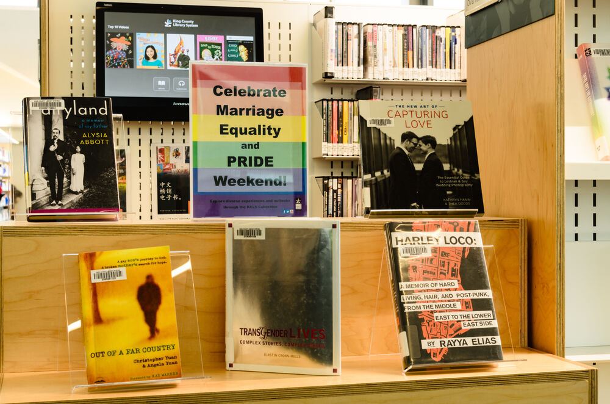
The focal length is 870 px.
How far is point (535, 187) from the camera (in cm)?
157.8
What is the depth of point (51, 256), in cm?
141.6
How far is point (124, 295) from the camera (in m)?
1.359
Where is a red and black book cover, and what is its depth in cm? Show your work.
Pixel: (441, 293)
Opposite edges: (424, 220), (458, 364)
Apparent size = √((458 - 424)² + (364 - 220)²) = 148 px
Real size ≈ 24.3 cm
Depth = focal length · real size / apparent size = 870 · 24.3 / 148 = 142.8 cm
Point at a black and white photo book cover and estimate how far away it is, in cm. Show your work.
Pixel: (70, 158)
Opposite edges: (63, 97), (76, 218)
Apparent size = √((76 - 63)² + (218 - 97)²) = 122 px
Real size ≈ 20.6 cm
Depth = focal length · real size / apparent size = 870 · 20.6 / 122 = 146.9 cm
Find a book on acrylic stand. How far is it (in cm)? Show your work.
Pixel: (130, 318)
Opposite edges: (110, 251), (152, 384)
Apparent size = √((152 - 110)² + (384 - 251)²) = 139 px
Real size ≈ 21.7 cm
Depth = focal length · real size / apparent size = 870 · 21.7 / 139 = 135.8 cm
